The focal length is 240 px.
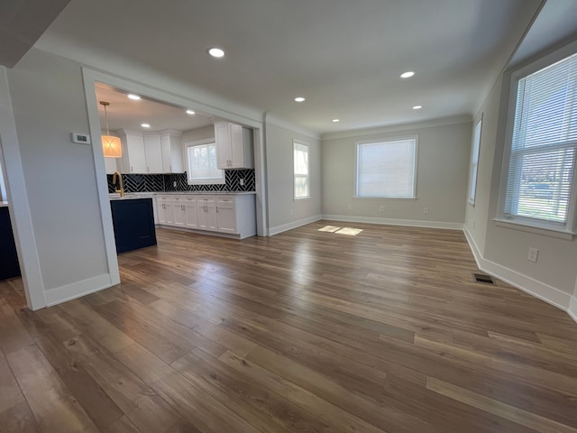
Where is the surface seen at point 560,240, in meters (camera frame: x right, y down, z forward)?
(2.45, 0.22, 2.13)

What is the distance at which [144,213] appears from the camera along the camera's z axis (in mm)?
4203

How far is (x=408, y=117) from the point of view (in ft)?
16.5

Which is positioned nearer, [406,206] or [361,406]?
[361,406]

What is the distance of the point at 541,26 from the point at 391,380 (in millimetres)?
2930

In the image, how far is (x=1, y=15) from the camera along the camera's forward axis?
135 cm

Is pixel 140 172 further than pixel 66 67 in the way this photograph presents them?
Yes

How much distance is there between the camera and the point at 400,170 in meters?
5.80

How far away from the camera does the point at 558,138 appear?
7.20 feet

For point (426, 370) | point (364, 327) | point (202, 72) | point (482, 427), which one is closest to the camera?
point (482, 427)

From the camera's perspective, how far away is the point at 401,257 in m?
3.48

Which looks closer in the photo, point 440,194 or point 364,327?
point 364,327

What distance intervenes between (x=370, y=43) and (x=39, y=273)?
3801mm

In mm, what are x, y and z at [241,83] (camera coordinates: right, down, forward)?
(-639, -1794, 3182)

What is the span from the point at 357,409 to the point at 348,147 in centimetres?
607

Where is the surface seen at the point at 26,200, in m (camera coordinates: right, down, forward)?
(-2.28, -0.14, 2.05)

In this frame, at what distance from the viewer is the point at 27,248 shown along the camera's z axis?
208 cm

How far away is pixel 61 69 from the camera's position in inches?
86.4

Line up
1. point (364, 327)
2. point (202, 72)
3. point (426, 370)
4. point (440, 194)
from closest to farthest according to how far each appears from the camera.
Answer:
point (426, 370), point (364, 327), point (202, 72), point (440, 194)

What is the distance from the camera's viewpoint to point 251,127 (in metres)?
4.60

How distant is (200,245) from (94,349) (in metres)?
2.78

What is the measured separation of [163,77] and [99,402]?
10.5 ft

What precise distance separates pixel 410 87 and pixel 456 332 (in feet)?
10.5
